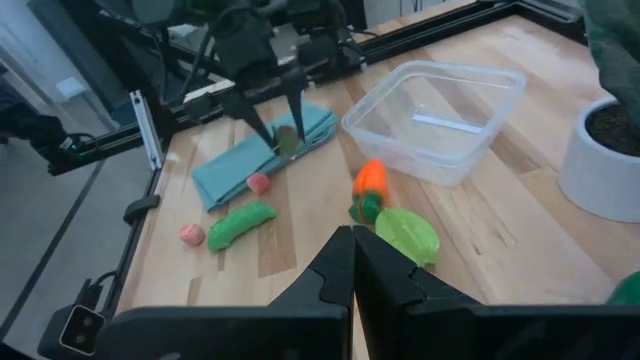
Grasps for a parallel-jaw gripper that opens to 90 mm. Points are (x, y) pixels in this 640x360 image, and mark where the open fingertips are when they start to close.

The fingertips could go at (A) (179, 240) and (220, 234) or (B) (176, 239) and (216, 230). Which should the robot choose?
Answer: B

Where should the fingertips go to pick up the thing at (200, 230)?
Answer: [[180, 250], [209, 225]]

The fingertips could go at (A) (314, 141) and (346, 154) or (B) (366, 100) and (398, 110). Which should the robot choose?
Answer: B

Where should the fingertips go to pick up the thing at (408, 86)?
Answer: [[477, 128], [525, 134]]

